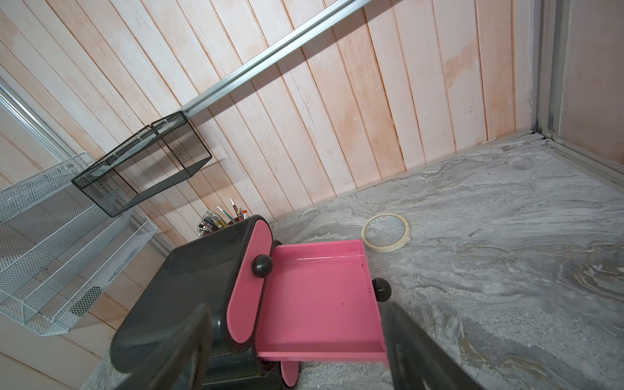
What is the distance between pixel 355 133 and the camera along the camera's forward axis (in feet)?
1.856

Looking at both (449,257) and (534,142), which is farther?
(534,142)

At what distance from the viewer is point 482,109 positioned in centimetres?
48.6

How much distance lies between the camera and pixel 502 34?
0.419m

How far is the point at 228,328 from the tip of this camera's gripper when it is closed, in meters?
0.185

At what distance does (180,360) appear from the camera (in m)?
0.071

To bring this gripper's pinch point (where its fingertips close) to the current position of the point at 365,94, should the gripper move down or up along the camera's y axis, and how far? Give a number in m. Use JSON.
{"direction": "up", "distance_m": 0.268}

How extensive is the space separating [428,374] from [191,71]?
678mm

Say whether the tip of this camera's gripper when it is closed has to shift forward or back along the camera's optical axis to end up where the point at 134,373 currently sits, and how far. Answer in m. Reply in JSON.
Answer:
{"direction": "back", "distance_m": 0.033}

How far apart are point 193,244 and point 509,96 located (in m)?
0.707

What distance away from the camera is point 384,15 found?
0.437 meters

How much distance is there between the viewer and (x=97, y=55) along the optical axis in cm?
56.5

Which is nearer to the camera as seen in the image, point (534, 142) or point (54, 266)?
point (534, 142)

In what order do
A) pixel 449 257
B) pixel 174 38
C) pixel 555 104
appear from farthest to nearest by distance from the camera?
pixel 174 38 → pixel 555 104 → pixel 449 257

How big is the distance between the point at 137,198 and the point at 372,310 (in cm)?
68.7

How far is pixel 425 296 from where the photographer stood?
327 mm

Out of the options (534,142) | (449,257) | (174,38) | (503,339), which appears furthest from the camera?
(174,38)

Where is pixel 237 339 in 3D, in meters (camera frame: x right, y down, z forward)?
(-0.069, 0.152, 0.241)

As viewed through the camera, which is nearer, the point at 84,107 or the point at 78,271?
the point at 78,271

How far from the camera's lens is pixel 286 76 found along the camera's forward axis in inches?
20.88

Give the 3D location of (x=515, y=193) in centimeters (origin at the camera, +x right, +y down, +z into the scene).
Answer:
(38.1, 0.1, 38.2)

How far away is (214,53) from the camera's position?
1.745 feet

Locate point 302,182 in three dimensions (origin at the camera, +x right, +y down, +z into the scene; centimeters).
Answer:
(0.8, -2.9, 66.8)

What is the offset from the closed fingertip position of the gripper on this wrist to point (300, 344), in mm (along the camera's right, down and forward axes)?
(1, 134, 187)

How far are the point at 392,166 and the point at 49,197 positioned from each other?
944 millimetres

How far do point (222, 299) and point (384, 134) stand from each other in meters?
0.497

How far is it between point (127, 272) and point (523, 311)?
3.329 ft
